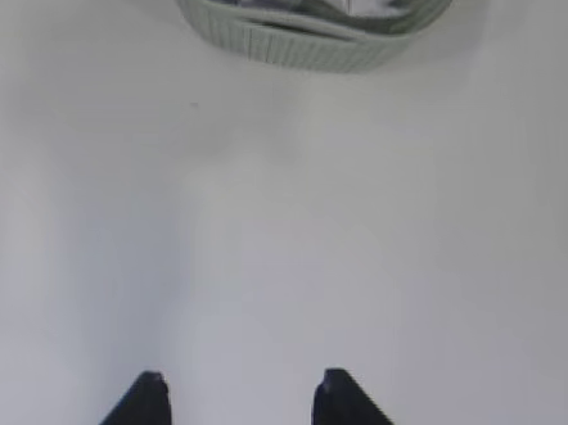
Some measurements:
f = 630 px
The TCP, moving up or down in the tool frame to center on the woven basket @ (271, 36), needs to go 1.7 inches up.
Along the gripper's pointing direction, the woven basket @ (271, 36) lies ahead of the fingertips by 9.3 inches.
